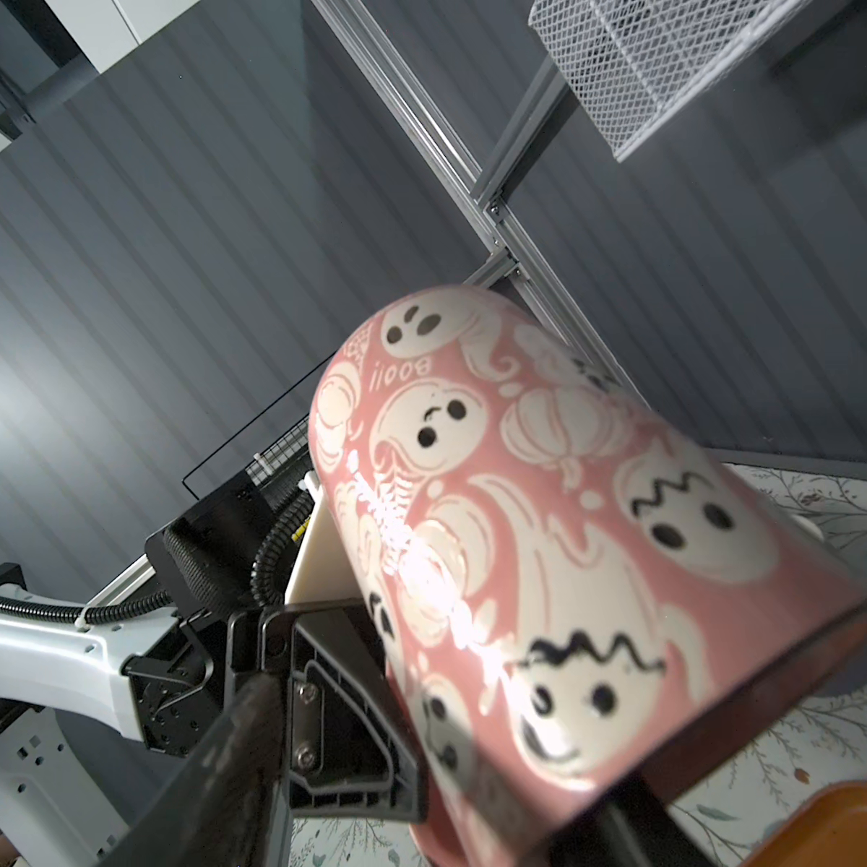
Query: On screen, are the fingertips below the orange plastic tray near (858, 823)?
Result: no
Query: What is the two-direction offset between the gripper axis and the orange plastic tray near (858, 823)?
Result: 25.0 cm to the right / 21.7 cm down
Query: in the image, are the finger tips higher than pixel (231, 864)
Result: yes
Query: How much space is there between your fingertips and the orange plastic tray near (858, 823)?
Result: roughly 34.1 cm
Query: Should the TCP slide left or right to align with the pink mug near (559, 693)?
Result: right
